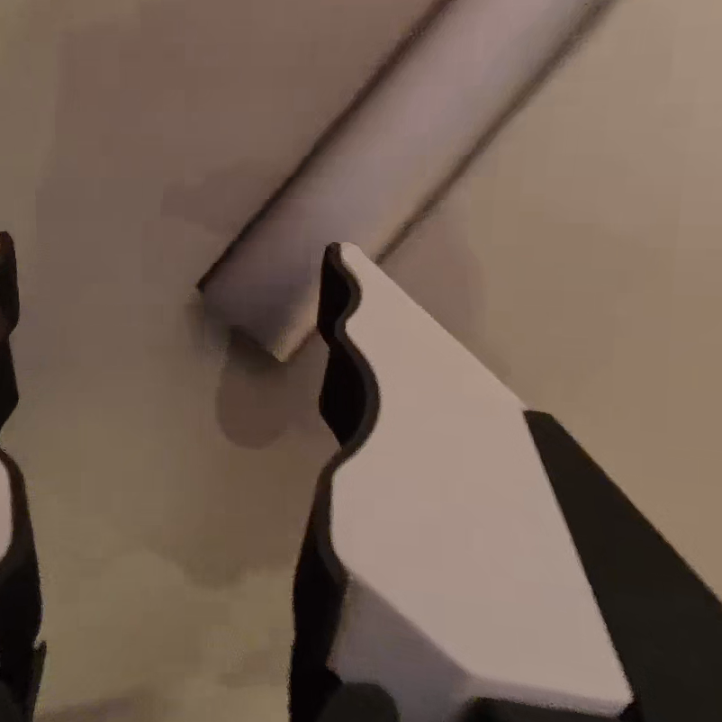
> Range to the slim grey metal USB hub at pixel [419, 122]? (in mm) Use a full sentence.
Seen from the camera, the slim grey metal USB hub at pixel [419, 122] lies at a depth of 166 mm.
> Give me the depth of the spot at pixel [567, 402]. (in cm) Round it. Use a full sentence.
The spot at pixel [567, 402] appears at a camera distance of 18 cm.
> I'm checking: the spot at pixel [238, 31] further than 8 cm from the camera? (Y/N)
Y
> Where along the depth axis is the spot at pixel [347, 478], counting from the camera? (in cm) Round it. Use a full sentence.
Along the camera's viewing axis, the spot at pixel [347, 478] is 8 cm out.
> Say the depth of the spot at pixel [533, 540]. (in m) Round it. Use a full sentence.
The spot at pixel [533, 540] is at a depth of 0.08 m.
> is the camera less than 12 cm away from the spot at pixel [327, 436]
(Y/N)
N
